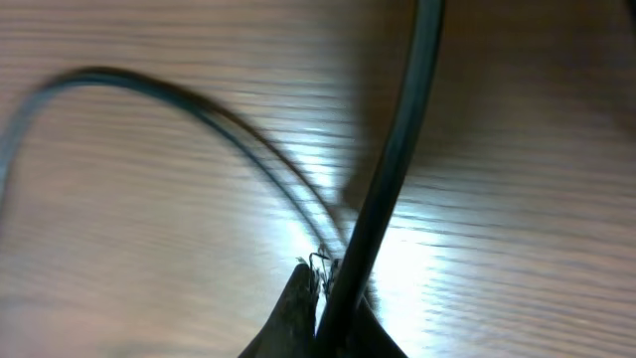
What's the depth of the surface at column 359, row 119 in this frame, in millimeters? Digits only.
98
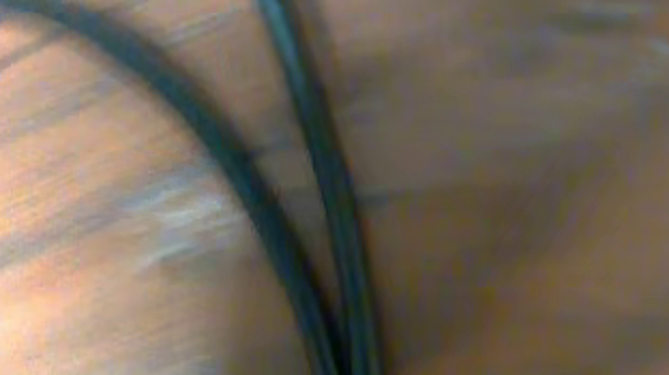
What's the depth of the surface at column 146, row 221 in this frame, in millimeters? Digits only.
107
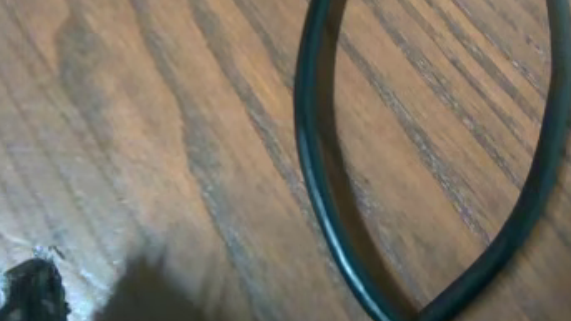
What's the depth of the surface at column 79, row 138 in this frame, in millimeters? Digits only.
128
